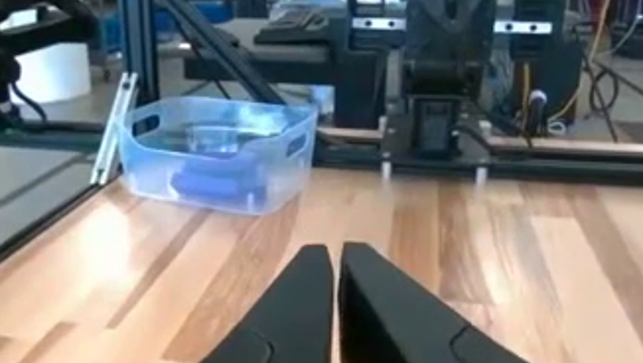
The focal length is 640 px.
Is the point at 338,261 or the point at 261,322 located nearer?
the point at 261,322

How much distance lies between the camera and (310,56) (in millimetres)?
1234

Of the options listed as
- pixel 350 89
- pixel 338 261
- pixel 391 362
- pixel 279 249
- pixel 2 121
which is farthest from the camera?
pixel 350 89

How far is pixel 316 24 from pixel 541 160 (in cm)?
64.0

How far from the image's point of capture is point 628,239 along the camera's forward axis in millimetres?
600

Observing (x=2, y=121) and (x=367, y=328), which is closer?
(x=367, y=328)

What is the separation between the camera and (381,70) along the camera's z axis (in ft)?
3.962

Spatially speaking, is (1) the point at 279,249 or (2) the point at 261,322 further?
(1) the point at 279,249

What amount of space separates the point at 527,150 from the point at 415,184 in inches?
6.71

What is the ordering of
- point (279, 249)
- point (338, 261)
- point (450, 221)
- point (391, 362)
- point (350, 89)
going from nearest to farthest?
1. point (391, 362)
2. point (338, 261)
3. point (279, 249)
4. point (450, 221)
5. point (350, 89)

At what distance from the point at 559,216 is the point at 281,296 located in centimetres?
61.0

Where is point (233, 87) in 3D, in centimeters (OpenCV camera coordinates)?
(-11.5, -12.2, 82.7)

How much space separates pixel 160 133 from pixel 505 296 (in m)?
0.442

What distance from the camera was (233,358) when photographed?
0.219ft

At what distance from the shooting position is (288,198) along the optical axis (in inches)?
26.65

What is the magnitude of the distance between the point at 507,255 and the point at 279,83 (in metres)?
0.779

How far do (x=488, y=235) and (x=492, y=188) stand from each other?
0.130 meters

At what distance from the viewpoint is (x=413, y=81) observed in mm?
735

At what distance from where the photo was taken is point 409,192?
2.286 ft

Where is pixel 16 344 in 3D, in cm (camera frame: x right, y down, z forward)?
(-20.4, 10.9, 41.7)

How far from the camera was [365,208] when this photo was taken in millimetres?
658

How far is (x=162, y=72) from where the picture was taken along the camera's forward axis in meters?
0.824

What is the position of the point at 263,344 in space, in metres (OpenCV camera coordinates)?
(-0.006, 0.018, 0.070)
